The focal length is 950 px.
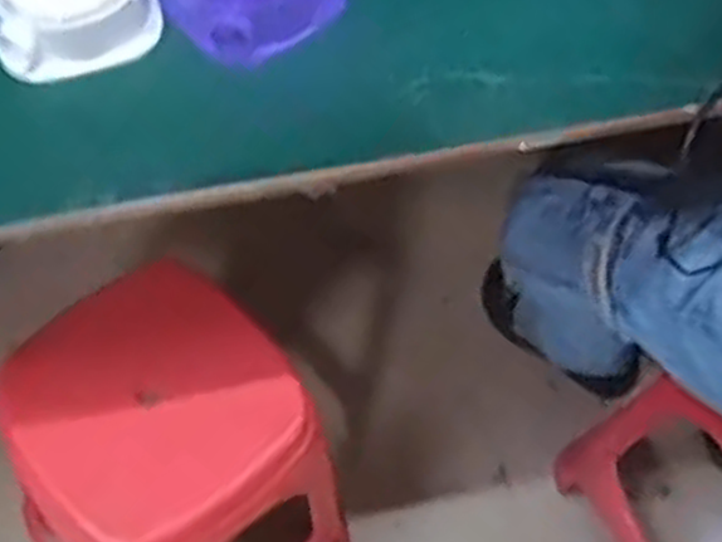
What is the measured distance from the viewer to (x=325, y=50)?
804 mm

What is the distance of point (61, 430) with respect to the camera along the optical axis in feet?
2.919

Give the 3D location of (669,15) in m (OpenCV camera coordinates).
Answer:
(0.243, -0.203, 0.798)

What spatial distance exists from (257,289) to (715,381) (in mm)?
661

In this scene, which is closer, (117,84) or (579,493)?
(117,84)

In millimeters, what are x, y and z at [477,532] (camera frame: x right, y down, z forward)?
(156, 358, 1317)

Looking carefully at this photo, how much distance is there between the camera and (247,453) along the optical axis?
35.88 inches

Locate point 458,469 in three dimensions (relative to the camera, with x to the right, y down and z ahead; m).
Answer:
(0.136, 0.283, 1.369)

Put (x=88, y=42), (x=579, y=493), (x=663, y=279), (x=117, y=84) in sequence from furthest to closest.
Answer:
(x=579, y=493), (x=663, y=279), (x=117, y=84), (x=88, y=42)

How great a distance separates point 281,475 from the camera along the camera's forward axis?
933 mm

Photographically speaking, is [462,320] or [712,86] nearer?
[712,86]

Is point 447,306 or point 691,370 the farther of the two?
point 447,306

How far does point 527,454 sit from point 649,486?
16.3cm

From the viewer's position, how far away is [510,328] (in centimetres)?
144.1

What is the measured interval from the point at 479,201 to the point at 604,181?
1.478 feet

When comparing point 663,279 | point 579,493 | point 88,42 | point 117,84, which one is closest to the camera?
point 88,42

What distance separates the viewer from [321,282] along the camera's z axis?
1.414 m

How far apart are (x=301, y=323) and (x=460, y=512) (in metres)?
0.346

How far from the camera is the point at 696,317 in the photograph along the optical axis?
937mm

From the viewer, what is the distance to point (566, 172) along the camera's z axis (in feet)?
3.455

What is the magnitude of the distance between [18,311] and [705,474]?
1.001 m

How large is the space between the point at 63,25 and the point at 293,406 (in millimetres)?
421

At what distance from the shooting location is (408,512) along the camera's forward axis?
1325 millimetres
